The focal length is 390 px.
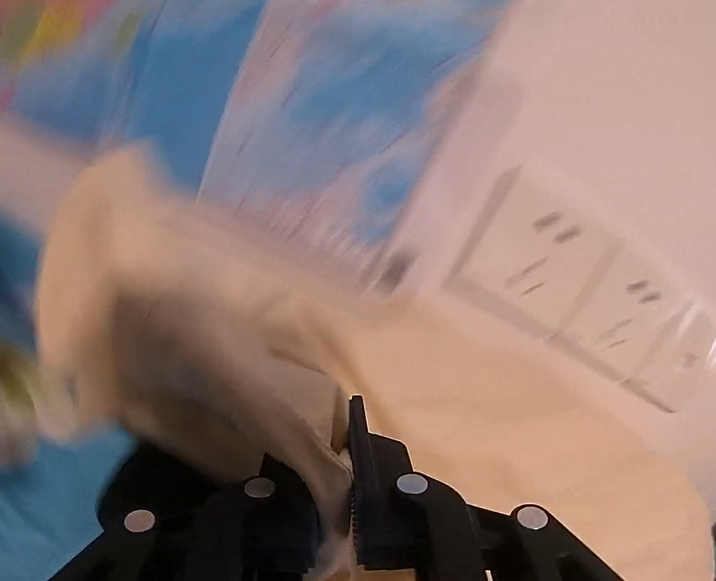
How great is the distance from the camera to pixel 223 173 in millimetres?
223

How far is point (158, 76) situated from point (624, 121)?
28.6 centimetres

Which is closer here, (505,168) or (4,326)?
(505,168)

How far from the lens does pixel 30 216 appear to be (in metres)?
0.263

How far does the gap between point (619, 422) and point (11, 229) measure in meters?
0.579

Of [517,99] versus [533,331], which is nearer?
[517,99]

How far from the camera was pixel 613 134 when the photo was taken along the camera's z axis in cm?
17.5

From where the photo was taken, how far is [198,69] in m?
0.197

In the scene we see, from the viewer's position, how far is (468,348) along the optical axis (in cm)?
24.1

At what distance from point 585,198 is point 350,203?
5.40 inches

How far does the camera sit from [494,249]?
0.697ft

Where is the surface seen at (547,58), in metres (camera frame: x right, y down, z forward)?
(0.105, -0.127, 0.166)

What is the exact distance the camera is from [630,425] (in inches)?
9.50

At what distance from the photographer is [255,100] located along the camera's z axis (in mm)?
202

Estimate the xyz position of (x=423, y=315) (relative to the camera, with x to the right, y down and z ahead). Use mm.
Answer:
(41, 15, 238)

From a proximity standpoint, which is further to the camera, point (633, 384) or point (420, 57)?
point (633, 384)

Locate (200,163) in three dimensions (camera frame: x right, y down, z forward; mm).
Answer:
(-98, -82, 222)

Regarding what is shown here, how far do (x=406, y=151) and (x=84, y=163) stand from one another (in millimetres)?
238

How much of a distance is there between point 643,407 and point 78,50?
510 millimetres

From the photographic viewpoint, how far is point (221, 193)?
0.229 metres

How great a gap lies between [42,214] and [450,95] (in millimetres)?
340
